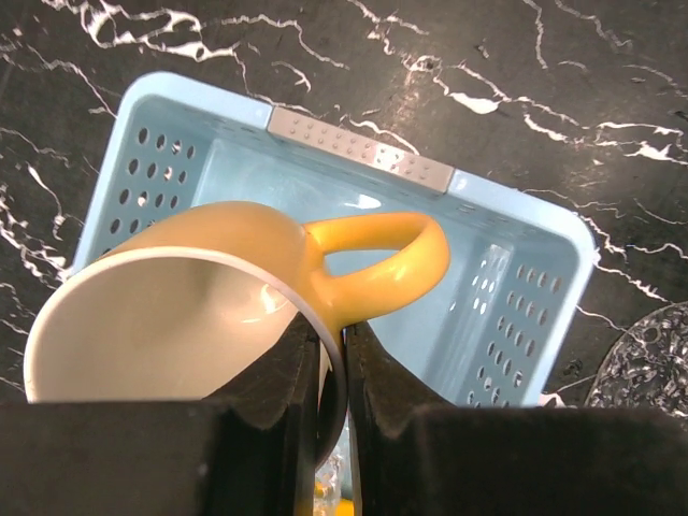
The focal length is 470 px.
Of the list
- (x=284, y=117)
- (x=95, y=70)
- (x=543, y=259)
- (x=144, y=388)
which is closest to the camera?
(x=144, y=388)

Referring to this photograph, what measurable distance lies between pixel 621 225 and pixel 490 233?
75 millimetres

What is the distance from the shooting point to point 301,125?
19.3cm

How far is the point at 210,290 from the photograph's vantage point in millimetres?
179

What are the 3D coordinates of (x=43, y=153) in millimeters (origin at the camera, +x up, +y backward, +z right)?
(67, -294, -193)

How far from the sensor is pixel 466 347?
0.271 metres

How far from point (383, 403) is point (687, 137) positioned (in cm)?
27.2

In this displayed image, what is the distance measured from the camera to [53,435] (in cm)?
3.2

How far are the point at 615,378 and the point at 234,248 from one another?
0.252 metres

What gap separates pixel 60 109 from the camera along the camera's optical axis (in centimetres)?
29.1

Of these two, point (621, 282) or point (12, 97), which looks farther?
point (12, 97)

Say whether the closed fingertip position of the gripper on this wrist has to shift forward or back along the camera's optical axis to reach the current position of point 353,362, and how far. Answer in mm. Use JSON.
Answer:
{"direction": "back", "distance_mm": 51}

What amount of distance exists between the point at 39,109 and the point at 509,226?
0.292 meters

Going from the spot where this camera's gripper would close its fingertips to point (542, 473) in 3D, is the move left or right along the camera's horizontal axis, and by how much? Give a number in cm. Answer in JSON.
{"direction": "right", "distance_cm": 1.7}

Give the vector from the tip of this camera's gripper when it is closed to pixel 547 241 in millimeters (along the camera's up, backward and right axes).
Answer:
(27, -56, 94)

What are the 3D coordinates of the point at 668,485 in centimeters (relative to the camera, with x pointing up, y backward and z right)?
(-1.5, -3.0, 2.1)

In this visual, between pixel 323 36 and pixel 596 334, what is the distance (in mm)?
235

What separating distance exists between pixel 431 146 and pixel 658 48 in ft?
0.432

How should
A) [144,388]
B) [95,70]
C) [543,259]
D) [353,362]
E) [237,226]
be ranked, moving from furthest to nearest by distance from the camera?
[95,70]
[543,259]
[144,388]
[237,226]
[353,362]

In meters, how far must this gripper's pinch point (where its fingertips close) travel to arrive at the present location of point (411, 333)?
0.136

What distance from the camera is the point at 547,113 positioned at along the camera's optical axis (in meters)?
0.261

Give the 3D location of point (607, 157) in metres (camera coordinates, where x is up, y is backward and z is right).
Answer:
(0.056, -0.260, 0.148)

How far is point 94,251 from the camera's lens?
0.211 meters

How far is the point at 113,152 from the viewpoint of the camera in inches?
7.88

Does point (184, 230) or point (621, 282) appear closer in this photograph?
point (184, 230)

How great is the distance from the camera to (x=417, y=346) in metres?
0.276

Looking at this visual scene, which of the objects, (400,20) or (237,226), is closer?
(237,226)
